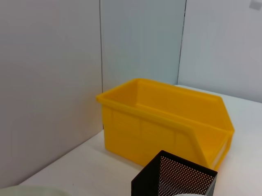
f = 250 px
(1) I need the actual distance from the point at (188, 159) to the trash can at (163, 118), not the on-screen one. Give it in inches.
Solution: I get 2.9 inches.
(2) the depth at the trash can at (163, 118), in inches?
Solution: Depth: 15.0 inches.
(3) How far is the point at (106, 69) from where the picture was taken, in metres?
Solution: About 0.546 metres.
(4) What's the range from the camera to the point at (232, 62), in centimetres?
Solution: I'd say 77.3 centimetres.
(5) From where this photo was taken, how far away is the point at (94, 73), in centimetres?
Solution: About 51.7 centimetres.
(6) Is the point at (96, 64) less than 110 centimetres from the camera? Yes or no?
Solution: yes
